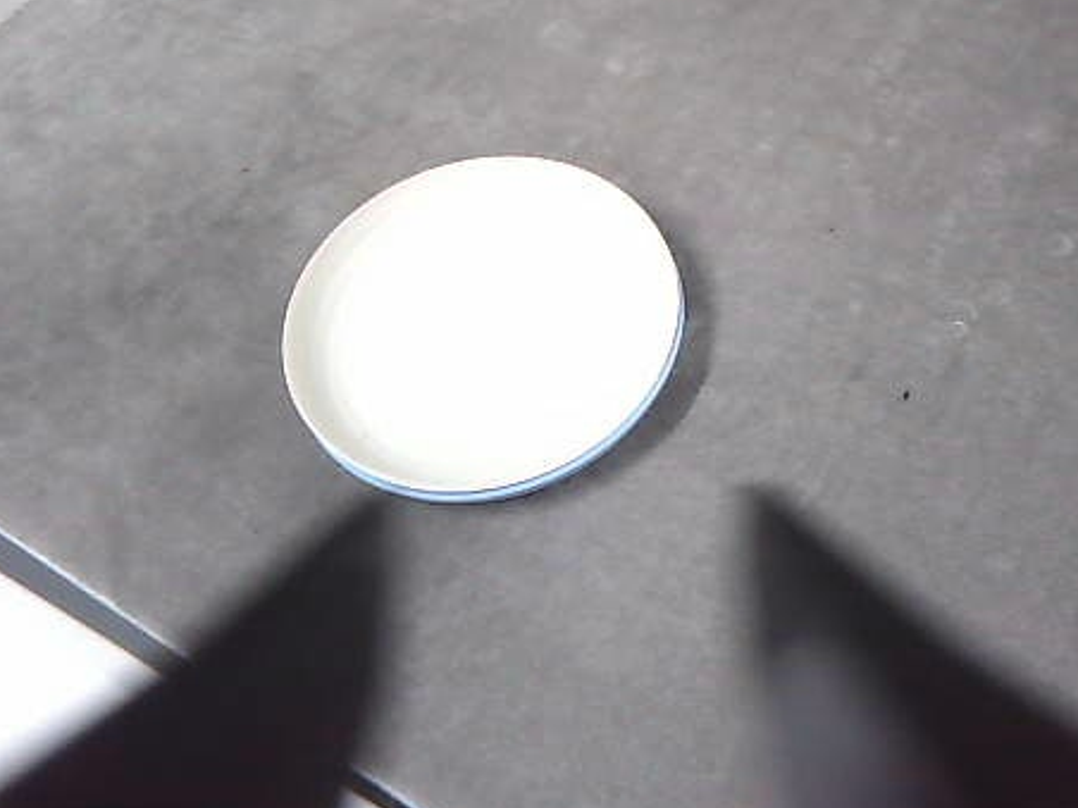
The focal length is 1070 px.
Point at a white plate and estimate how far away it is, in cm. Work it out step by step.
Location: (482, 325)
Endpoints: (285, 328), (680, 328)
Size in pixels = 680 − 285 = 395 px
Physical size ≈ 20.9 cm
Distance from the camera = focal length × physical size / size in pixels = 1070 × 20.9 / 395 = 56.6 cm
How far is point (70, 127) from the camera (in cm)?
75.5
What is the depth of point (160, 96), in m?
0.76
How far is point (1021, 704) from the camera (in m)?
0.08
